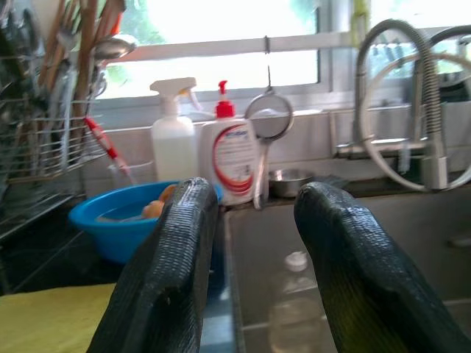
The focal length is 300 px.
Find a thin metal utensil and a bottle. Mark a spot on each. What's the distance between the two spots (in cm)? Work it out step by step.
Thin metal utensil: at (268, 112), depth ≈ 49.0 cm
Bottle: at (174, 143), depth ≈ 45.8 cm
Gap in the image plane ≈ 15.8 cm
Depth gap = 49.0 - 45.8 = 3.2 cm
Total distance = sqrt(gap in the image plane^2 + depth gap^2) = sqrt(15.8^2 + 3.2^2) = 16.1 cm
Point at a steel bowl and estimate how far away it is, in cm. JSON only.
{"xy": [287, 182], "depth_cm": 47.1}
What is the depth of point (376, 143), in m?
0.47
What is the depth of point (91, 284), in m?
0.27
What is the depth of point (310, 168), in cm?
52.1
